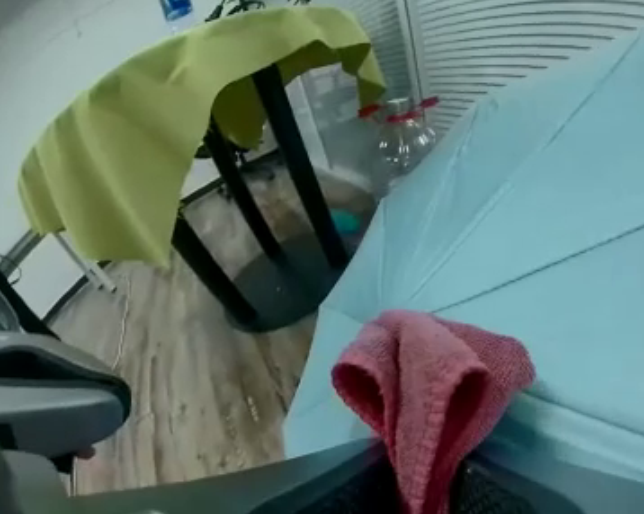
Query: Now determine: pixel (270, 331) or pixel (576, 245), which is farther from the camera?
Result: Pixel (270, 331) sits farther back.
Query: Now determine: pixel (324, 214) or pixel (398, 169), which is farther from the camera?
Result: Pixel (324, 214) sits farther back.
Query: Now determine: pixel (268, 450) or pixel (425, 504), which is farther from the camera?
Result: Pixel (268, 450) sits farther back.
Query: distance from camera to pixel (504, 139), in inches?
Result: Around 7.9 inches.
Query: Taking depth into account, what's the distance between pixel (504, 139) and pixel (398, 169), in inches?
Result: About 23.9 inches.
